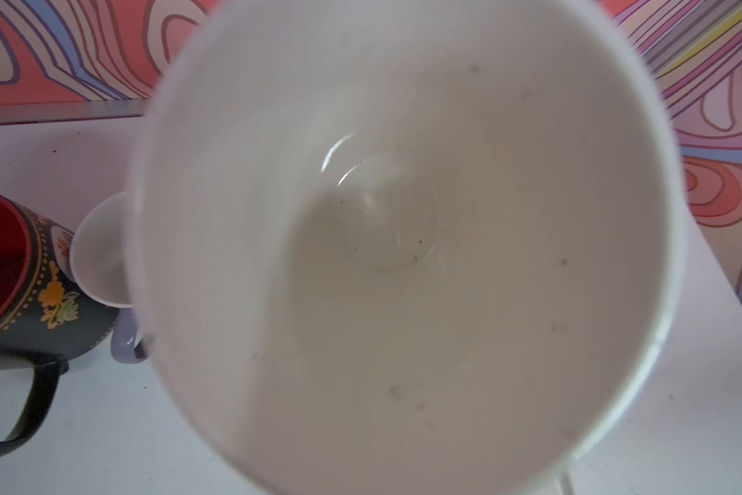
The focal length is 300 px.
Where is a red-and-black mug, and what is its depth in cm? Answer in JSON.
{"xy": [22, 317], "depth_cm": 18.8}
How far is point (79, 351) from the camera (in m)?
0.255
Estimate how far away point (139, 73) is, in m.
0.344
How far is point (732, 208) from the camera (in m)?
0.504
